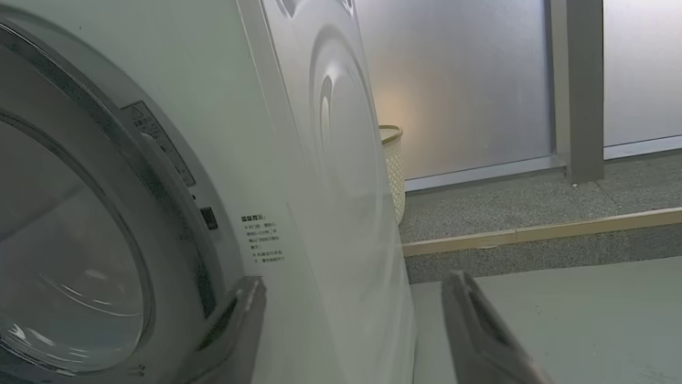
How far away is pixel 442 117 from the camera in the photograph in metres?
1.292

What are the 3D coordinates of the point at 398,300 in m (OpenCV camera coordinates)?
(0.095, 0.185, 0.754)

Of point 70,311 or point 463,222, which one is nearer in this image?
point 70,311

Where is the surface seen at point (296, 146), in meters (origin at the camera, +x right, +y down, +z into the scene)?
(-0.041, -0.040, 0.410)

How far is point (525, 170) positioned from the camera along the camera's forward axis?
1.284m

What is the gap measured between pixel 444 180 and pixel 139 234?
3.509 ft

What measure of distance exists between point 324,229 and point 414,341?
1.724ft

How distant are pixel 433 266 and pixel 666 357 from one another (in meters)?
0.524

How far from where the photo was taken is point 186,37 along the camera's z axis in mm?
357

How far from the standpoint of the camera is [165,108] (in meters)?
0.383

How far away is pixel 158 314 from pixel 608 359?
0.774 m

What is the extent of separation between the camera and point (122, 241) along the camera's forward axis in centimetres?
47.2

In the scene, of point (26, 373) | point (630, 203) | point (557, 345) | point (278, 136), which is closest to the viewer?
point (278, 136)

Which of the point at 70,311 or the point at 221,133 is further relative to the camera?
the point at 70,311

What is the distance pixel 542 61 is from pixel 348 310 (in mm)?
991

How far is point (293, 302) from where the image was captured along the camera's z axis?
16.80 inches

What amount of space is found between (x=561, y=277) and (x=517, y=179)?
343 millimetres

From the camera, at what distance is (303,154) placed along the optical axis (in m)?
0.425

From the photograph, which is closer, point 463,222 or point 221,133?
point 221,133

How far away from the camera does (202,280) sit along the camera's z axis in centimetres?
37.6

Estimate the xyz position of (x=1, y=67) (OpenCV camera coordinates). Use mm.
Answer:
(-271, -100, 365)

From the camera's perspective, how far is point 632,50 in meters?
1.146

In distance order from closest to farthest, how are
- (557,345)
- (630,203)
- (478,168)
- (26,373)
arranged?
(26,373) → (557,345) → (630,203) → (478,168)
